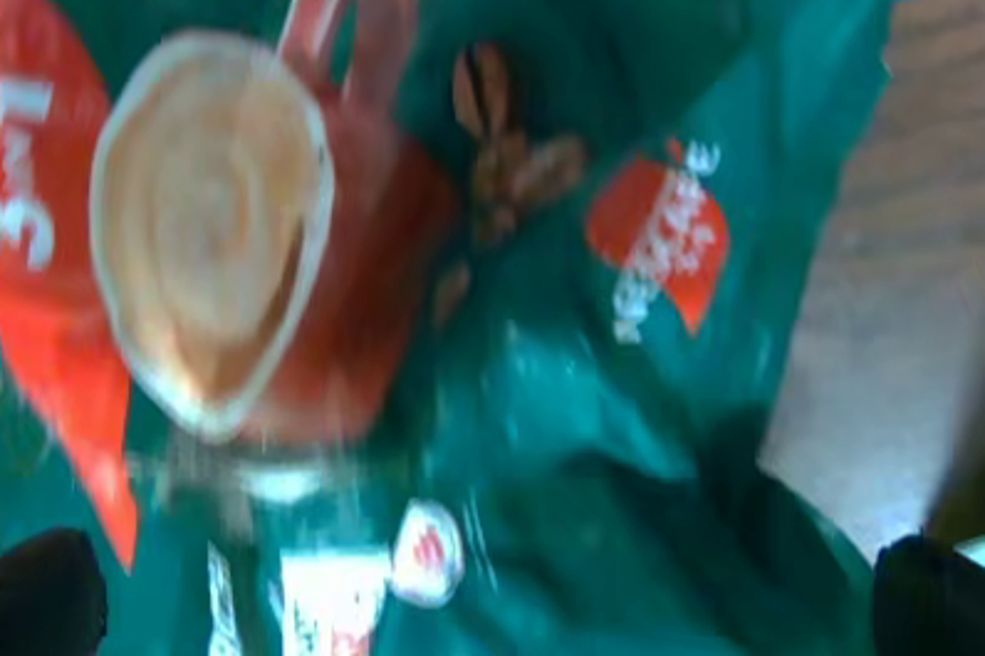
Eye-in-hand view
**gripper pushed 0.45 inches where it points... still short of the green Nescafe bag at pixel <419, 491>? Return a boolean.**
true

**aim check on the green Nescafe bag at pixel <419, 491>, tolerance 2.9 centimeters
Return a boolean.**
true

